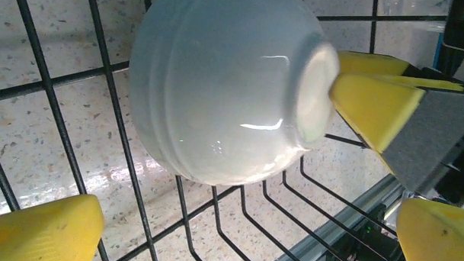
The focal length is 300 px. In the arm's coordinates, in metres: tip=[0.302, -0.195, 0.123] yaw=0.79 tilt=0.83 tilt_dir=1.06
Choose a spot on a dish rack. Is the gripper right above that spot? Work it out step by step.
Dish rack: at (307, 255)
Going straight down, the gripper lands at: (161, 160)
Gap right in the image ≈ 0.225 m
Gap up in the image ≈ -0.237 m
Image right, in the arm's axes = (cos(yaw), sin(yaw)) = (cos(0.79), sin(0.79)) = (0.704, 0.710)
Image up, in the arm's axes = (-sin(yaw), cos(yaw)) = (-0.710, 0.704)
Move = gap right × image right + gap up × image up = 0.225 × (0.704, 0.710) + (-0.237) × (-0.710, 0.704) = (0.327, -0.007) m
Target = tip + move = (0.302, -0.195) + (0.327, -0.007) = (0.629, -0.202) m
Distance to move = √(0.327² + (-0.007)²) = 0.327 m
Lined up (within 0.02 m)? 0.327 ≥ 0.02, so no
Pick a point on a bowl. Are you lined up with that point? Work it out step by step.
Bowl: at (234, 64)
Going straight down, the gripper lands at: (161, 160)
Gap right in the image ≈ 0.020 m
Gap up in the image ≈ 0.042 m
Image right, in the arm's axes = (cos(yaw), sin(yaw)) = (cos(0.79), sin(0.79)) = (0.704, 0.710)
Image up, in the arm's axes = (-sin(yaw), cos(yaw)) = (-0.710, 0.704)
Move = gap right × image right + gap up × image up = 0.020 × (0.704, 0.710) + 0.042 × (-0.710, 0.704) = (-0.016, 0.044) m
Target = tip + move = (0.302, -0.195) + (-0.016, 0.044) = (0.286, -0.151) m
Distance to move = √((-0.016)² + 0.044²) = 0.047 m
Lined up (within 0.02 m)? 0.047 ≥ 0.02, so no
